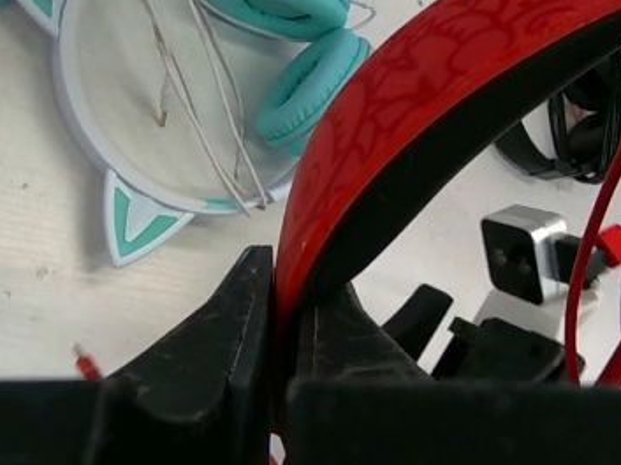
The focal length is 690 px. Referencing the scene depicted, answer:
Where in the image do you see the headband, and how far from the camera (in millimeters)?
(511,43), 89 millimeters

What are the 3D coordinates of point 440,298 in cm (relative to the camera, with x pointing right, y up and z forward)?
(6.7, -3.4, 35.7)

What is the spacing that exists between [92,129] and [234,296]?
0.888 ft

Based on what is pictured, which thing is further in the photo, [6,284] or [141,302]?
[141,302]

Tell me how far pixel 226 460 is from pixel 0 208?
12.57 inches

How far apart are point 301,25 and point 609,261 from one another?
0.24 m

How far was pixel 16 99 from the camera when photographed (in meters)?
0.36

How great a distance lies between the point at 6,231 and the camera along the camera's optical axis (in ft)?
1.15

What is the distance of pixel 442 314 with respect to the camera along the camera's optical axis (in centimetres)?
35.7

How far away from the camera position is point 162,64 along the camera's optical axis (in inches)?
16.35

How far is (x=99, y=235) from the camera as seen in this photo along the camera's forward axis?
0.38 meters

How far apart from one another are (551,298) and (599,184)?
0.42 m

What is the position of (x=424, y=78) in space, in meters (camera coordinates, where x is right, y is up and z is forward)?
(0.016, 0.022, 0.096)

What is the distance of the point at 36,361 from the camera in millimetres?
354

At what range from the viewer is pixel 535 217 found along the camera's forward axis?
0.34 m

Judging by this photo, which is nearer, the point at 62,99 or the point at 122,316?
the point at 62,99

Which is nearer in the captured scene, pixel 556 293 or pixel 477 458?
pixel 477 458

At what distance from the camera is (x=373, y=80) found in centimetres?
10.4
